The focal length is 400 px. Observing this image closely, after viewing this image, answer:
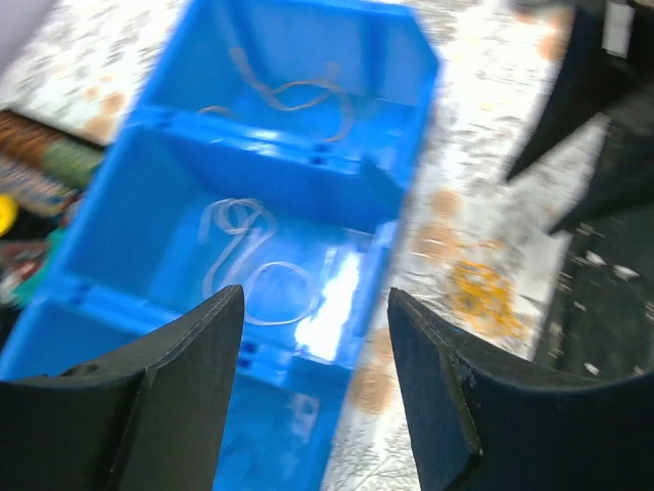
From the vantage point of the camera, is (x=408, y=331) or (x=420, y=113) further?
(x=420, y=113)

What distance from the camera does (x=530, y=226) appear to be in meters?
0.374

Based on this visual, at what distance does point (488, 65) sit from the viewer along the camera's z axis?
432 millimetres

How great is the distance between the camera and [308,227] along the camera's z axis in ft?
1.308

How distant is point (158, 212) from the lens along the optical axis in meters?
0.383

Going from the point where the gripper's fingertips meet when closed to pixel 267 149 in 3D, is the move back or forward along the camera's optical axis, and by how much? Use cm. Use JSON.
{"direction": "forward", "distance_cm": 15.6}

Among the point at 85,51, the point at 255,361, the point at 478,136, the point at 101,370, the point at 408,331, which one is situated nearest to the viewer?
the point at 101,370

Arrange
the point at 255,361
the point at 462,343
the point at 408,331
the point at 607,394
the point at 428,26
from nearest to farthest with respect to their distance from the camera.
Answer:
the point at 607,394 < the point at 462,343 < the point at 408,331 < the point at 255,361 < the point at 428,26

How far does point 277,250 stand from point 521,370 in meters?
0.332

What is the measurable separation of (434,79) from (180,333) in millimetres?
358

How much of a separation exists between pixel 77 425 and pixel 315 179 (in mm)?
277

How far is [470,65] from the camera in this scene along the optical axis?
0.435 m

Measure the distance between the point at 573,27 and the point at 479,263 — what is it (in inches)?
8.14

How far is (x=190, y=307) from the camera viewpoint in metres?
0.388

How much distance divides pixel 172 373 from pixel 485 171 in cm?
38.5

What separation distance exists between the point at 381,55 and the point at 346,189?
0.153 meters

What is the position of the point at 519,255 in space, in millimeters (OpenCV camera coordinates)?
(185, 6, 367)

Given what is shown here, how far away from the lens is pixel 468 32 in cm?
44.9

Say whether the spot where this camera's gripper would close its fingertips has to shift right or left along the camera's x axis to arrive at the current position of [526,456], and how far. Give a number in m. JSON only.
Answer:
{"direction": "right", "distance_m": 0.032}

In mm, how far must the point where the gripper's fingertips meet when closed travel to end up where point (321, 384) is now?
147

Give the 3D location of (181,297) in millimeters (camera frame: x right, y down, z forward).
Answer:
(-135, 47, 392)

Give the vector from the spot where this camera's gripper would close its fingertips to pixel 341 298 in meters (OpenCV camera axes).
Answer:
(0.023, 0.028, 0.224)

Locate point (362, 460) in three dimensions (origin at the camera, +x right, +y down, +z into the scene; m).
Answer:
(0.036, 0.176, 0.332)

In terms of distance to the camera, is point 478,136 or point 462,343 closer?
point 462,343

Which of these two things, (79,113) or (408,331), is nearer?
(408,331)

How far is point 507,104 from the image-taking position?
1.361 ft

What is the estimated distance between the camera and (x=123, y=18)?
52.7 cm
